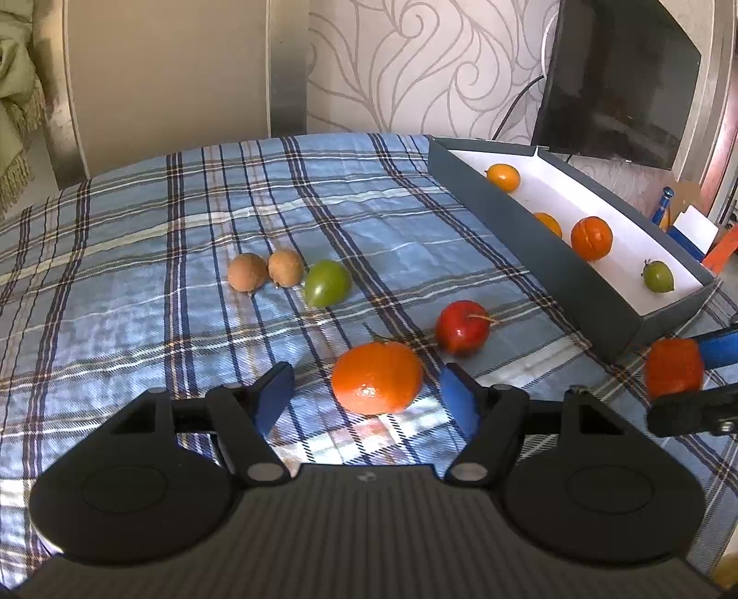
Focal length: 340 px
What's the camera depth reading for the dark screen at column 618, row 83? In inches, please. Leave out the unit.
21.5
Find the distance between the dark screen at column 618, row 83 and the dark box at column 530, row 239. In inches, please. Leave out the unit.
28.6
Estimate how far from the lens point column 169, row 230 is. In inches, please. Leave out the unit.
10.0
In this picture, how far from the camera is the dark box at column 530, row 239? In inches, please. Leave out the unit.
9.3
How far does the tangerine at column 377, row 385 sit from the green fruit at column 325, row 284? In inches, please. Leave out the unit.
3.2
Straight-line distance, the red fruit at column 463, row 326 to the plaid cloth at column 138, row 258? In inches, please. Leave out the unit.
9.4
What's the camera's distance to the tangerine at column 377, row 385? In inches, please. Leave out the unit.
5.2
